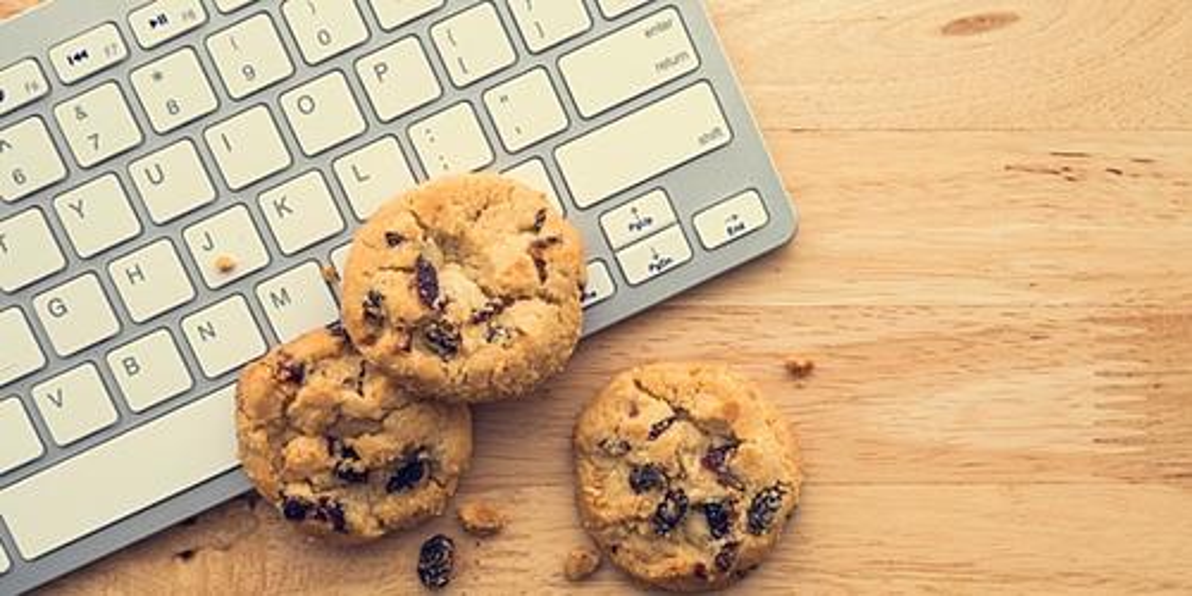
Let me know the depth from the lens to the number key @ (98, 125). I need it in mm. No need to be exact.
About 692 millimeters.

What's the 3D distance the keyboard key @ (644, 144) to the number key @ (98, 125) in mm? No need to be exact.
About 127 millimeters.

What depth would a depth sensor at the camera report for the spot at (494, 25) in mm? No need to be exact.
About 694 millimeters.

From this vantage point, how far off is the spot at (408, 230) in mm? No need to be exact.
About 682 millimeters.

